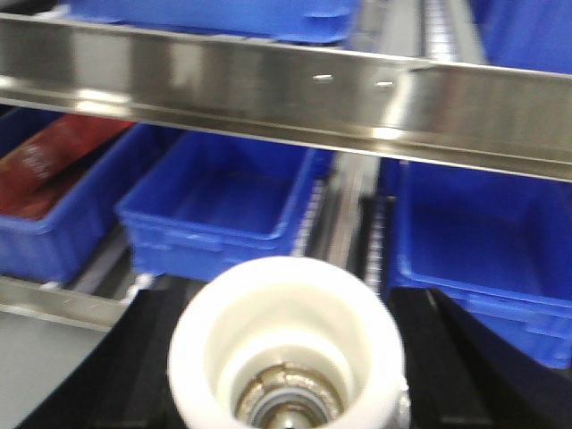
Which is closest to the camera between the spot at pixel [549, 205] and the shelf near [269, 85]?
The shelf near [269, 85]
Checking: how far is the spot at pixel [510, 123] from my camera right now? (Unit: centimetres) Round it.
~42 centimetres
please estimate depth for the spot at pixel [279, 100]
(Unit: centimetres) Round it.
~44 centimetres
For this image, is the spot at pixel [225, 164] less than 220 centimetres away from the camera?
Yes
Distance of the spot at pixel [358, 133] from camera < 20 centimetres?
No
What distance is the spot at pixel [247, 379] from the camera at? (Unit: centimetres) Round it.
~11 centimetres
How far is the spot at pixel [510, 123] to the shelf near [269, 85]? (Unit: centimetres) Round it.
~23 centimetres
